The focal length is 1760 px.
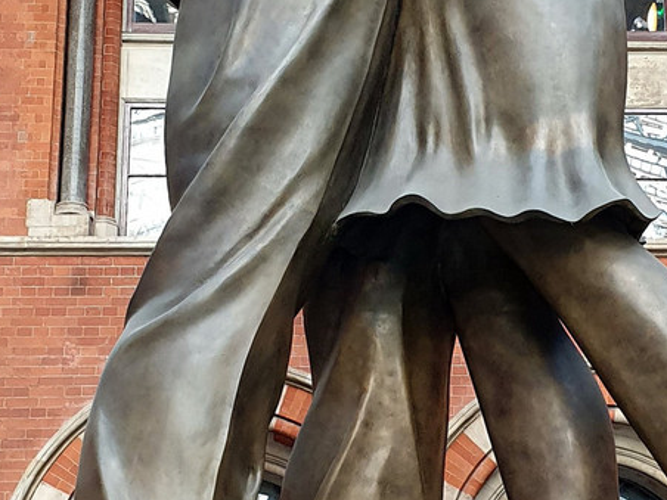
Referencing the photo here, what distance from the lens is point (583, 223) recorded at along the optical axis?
6.40ft

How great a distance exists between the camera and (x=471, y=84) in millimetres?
2044

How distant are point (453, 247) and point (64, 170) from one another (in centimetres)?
831

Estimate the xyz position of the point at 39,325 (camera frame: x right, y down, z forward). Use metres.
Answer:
(-1.61, 0.41, 9.80)

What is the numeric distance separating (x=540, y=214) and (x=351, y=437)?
40 cm

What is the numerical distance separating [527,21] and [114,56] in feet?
29.3

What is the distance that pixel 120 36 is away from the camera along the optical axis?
10.8 metres

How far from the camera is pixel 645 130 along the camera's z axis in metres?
10.9

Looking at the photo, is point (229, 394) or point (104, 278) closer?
point (229, 394)

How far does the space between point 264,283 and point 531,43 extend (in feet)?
1.36

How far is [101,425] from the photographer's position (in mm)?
1835

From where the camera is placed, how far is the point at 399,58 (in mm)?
2136

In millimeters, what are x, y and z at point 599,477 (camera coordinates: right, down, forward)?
(317, 271, 2089)

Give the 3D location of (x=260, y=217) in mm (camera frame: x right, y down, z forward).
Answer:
(-79, -35, 1925)

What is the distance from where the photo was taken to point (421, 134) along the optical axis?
6.81 feet

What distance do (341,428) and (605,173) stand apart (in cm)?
47

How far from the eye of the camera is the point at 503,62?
2.01m

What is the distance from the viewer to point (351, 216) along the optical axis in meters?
2.04

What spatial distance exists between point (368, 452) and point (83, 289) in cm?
786

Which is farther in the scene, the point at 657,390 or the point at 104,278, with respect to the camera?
the point at 104,278
